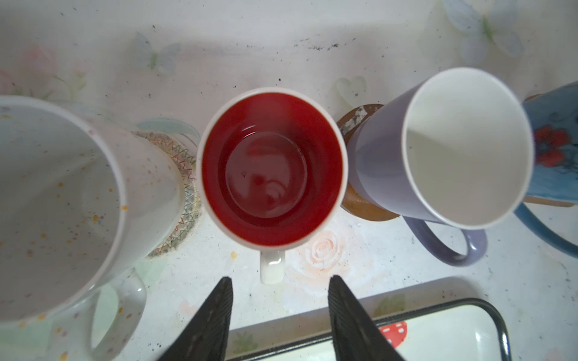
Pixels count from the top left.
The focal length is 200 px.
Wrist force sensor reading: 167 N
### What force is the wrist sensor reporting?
167 N

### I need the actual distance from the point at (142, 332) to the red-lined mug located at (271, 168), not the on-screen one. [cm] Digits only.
17.7

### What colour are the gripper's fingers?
Black

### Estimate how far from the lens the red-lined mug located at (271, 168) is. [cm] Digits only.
18.7

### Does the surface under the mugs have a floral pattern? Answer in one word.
Yes

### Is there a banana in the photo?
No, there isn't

